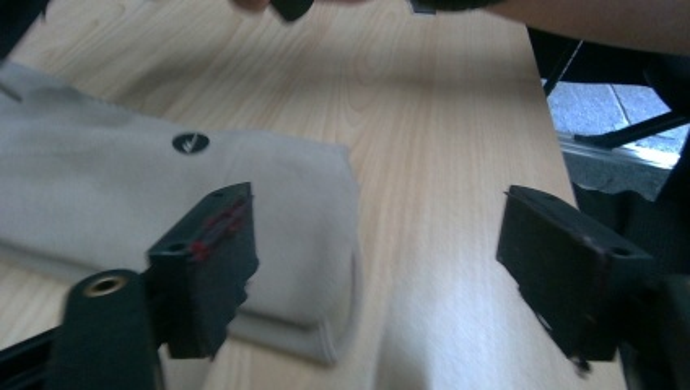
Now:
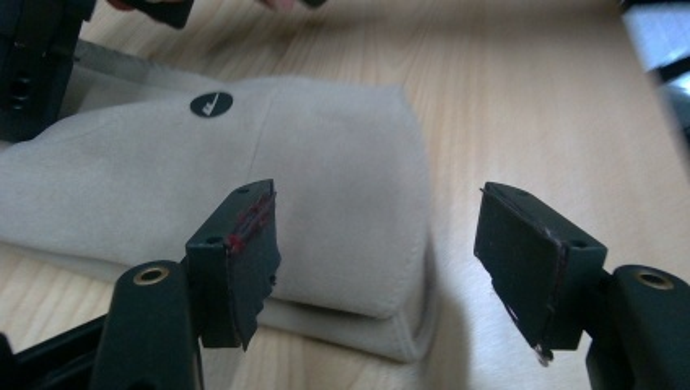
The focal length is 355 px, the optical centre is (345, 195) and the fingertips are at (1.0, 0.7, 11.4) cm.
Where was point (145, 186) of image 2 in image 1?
[128, 204]
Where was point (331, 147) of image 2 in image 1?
[284, 189]
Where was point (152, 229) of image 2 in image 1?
[127, 242]
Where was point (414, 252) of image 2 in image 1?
[339, 275]
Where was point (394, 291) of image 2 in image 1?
[320, 304]
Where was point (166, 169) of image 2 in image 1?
[147, 193]
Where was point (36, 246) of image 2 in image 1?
[15, 243]
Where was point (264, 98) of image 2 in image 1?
[235, 143]
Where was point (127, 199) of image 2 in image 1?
[110, 213]
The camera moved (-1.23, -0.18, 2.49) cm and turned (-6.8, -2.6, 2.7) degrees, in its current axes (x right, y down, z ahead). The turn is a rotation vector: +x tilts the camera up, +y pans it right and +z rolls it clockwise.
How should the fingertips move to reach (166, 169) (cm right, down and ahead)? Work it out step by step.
Match in image 1: (147, 193)
Lens distortion: small
With the camera's turn undone = (147, 193) rotated by (6.8, 2.6, -2.7) degrees = (166, 160)
Disparity in y = 160 - 169 = -9 px, too small to triangulate
Depth by eye ≈ 12.1 cm
Right of the camera = (x - centre x) × depth / focal length = (166 - 345) × 12.1 / 355 = -6.1 cm
Down from the camera = (y - centre y) × depth / focal length = (169 - 195) × 12.1 / 355 = -0.9 cm
Offset = (right, down, depth) - fingertips = (-6.1, -0.9, 12.1) - (1.0, 0.7, 11.4) = (-7.1, -1.6, 0.7) cm
Between the fingers? no
